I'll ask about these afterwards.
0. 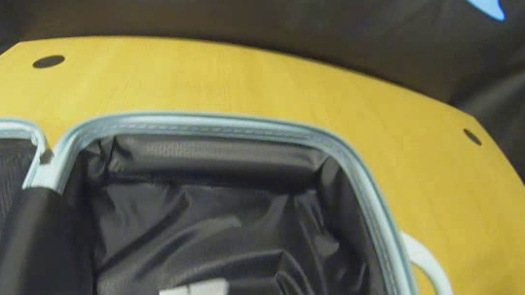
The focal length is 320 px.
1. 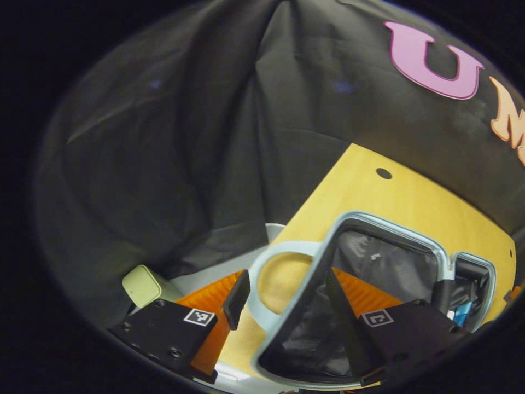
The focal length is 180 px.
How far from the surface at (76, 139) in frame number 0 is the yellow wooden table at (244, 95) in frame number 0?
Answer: About 27.3 centimeters, straight-line.
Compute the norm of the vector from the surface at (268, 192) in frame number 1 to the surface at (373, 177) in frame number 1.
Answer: Around 52.4 centimeters, point to point.
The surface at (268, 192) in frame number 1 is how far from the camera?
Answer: Estimated at 85.0 centimeters.
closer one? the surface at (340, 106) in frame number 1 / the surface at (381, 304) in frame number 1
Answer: The surface at (381, 304) in frame number 1.
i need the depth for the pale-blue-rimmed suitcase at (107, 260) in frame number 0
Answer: It's about 18.2 centimeters away.
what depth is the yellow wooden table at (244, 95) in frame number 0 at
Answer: Roughly 43.5 centimeters.
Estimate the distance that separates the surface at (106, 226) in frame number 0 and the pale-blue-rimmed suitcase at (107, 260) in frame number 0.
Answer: Estimated: 3.0 centimeters.
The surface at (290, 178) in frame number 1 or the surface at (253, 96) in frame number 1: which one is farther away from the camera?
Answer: The surface at (290, 178) in frame number 1 is farther.
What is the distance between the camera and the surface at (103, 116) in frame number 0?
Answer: 21.1 centimeters.
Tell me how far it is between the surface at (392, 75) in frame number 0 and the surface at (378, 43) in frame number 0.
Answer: I'd say 8.9 centimeters.
